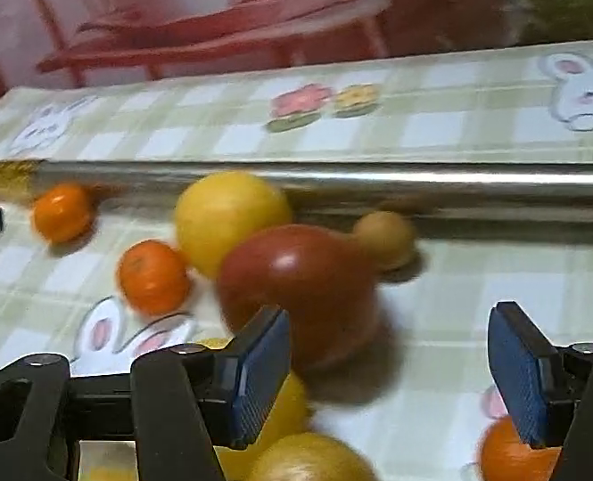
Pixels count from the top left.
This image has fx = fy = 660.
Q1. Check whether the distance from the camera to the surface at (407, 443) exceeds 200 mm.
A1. yes

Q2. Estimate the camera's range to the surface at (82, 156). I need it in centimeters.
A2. about 49.3 cm

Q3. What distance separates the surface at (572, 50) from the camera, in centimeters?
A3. about 38.4 cm

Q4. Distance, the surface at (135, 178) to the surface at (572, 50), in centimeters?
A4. about 28.1 cm

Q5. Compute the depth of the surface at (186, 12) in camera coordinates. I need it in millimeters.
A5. about 681 mm

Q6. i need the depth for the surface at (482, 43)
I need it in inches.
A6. about 24.0 in

